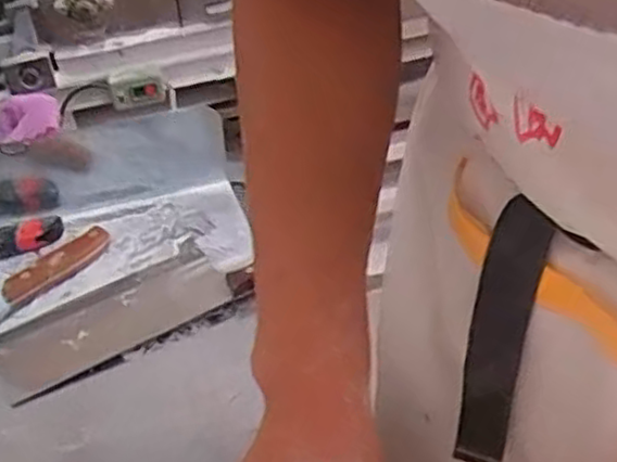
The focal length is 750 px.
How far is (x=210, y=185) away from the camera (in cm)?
83.8

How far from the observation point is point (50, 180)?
819mm

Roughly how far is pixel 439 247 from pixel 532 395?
0.404ft

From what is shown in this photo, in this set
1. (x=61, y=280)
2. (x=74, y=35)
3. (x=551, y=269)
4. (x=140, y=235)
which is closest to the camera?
(x=551, y=269)

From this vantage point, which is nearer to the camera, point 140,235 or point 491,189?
point 491,189

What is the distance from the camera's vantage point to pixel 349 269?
389mm

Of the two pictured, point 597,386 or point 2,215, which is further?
point 2,215

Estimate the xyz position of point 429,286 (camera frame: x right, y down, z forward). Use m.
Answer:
(0.084, 0.040, 0.529)

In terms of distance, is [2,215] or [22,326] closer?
[22,326]

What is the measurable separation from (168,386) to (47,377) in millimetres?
104

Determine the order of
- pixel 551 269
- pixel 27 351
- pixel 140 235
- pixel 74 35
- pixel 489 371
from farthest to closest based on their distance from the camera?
pixel 74 35 > pixel 140 235 > pixel 27 351 > pixel 489 371 > pixel 551 269

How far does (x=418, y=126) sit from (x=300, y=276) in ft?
0.540

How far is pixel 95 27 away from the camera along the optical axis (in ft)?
5.063

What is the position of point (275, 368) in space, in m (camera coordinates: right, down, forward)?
(-0.017, 0.070, 0.378)

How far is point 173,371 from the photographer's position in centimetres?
59.3

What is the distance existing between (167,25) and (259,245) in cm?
123.8

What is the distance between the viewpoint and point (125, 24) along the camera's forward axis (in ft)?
5.215

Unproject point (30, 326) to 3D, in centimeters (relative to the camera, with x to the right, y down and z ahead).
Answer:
(-24.8, 8.6, 65.1)

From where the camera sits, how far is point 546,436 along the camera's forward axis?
43.0 cm

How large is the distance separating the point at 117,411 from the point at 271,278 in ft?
0.798

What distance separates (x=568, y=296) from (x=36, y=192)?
1.978ft

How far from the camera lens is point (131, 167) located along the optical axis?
33.47 inches

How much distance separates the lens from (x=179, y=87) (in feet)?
5.271
